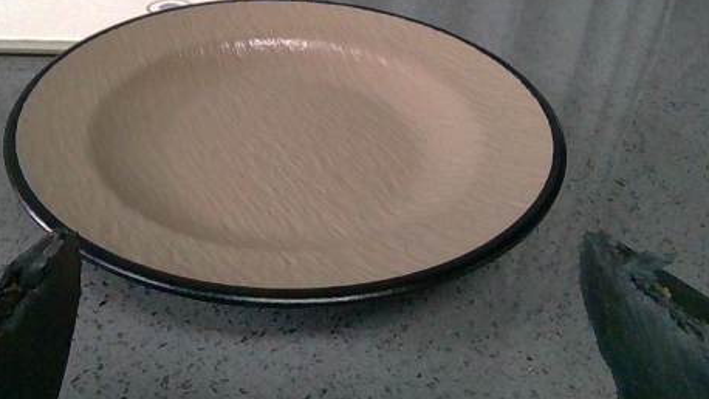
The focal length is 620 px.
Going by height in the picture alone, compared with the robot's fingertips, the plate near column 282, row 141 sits higher.
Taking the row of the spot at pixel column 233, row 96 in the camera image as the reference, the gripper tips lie below it.
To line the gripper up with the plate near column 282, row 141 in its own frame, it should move 0.001 metres to the left and 0.089 metres down.
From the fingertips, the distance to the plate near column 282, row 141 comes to 0.193 metres.
